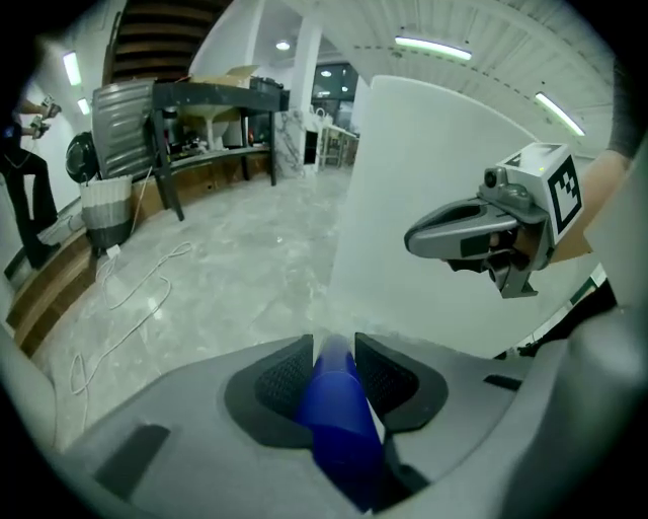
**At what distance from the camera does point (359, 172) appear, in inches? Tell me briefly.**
From the lens, point (359, 172) is about 10.7 in away.

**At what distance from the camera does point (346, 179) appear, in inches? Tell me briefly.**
From the lens, point (346, 179) is about 81.0 in away.

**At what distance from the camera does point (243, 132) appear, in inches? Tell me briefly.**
From the lens, point (243, 132) is about 47.9 in away.

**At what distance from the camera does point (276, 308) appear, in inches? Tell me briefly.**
From the lens, point (276, 308) is about 18.1 in away.

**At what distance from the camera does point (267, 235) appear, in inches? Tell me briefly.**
From the lens, point (267, 235) is about 29.6 in away.

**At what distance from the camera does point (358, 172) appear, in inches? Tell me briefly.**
From the lens, point (358, 172) is about 10.7 in away.

